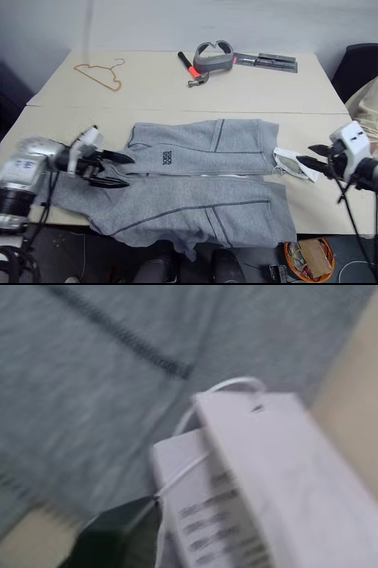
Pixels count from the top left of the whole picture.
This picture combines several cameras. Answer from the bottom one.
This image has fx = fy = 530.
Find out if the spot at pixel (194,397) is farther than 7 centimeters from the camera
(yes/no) Yes
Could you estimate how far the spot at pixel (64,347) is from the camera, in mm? Roughly 167 millimeters
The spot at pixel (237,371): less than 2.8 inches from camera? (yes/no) No
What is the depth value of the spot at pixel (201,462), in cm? Roughly 15.6 centimeters
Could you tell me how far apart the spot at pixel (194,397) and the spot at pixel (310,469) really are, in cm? Roughly 4.1 centimeters
